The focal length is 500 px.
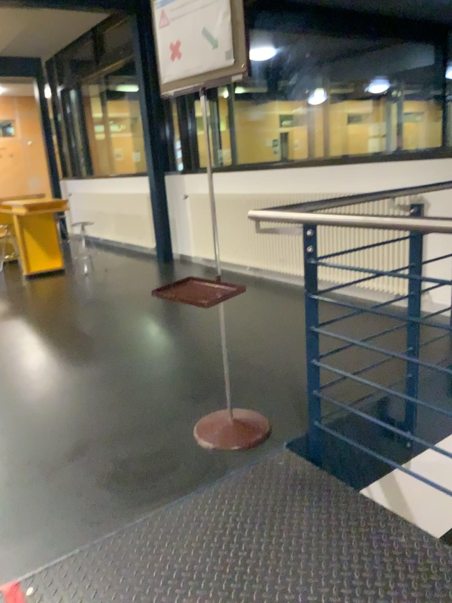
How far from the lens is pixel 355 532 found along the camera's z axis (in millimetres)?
1619

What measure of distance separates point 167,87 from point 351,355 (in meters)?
1.57

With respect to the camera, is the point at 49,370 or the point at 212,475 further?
the point at 49,370

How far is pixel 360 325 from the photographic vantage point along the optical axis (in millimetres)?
2918

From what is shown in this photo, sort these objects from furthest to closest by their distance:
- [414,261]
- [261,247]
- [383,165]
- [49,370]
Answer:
[261,247], [383,165], [49,370], [414,261]

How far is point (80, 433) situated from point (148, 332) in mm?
1466

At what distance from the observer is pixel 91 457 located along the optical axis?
7.11 feet

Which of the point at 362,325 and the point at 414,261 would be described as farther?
the point at 362,325

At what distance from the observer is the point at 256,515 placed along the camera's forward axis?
174 centimetres

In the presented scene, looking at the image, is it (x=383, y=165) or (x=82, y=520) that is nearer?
(x=82, y=520)

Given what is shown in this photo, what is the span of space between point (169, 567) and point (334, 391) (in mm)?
1234

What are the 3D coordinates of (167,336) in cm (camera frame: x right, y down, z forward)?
(-42, 30, 365)

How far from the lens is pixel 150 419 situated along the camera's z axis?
246cm

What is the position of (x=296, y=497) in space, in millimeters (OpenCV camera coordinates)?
(259, 731, 1823)

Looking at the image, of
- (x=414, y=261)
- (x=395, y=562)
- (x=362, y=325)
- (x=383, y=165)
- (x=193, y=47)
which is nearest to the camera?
(x=395, y=562)

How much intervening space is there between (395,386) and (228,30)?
1659mm

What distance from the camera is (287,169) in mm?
4695

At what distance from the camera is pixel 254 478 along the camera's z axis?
6.41 ft

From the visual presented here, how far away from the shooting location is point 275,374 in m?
2.86

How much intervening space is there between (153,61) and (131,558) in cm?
185

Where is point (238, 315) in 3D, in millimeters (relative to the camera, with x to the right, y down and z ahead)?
(99, 160, 3891)

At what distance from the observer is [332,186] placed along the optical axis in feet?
14.0

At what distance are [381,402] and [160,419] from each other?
1.07 metres
